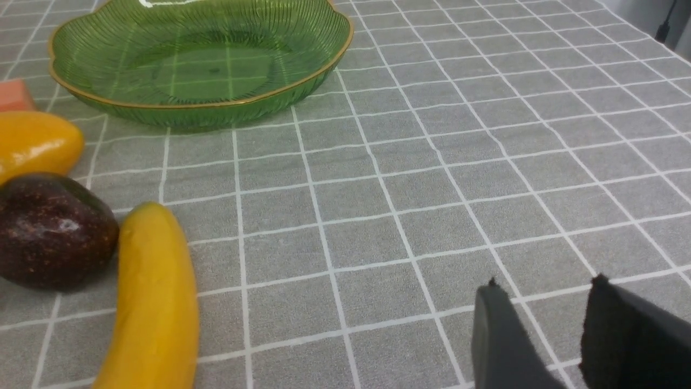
If I'm looking through this camera, how far away is the surface at (208, 107)? (in m) A rough figure will do. Answer: 0.35
Determine whether the surface at (577, 257) is positioned at a distance of less than 0.16 meters from the camera. (Y/N) Answer: N.
How far does the camera sit from the surface at (483, 48)? (in m) A rough figure will do. Answer: 0.49
Give the depth of the surface at (173, 88) relative to the camera. (in m) A rough figure will do. Answer: 0.42
How far back from the lens is the surface at (503, 28)? (in m) A rough figure will do. Answer: 0.53
Measure how far the surface at (577, 257) and the surface at (503, 28) are from each other. (in m) A rough figure will do. Answer: 0.32
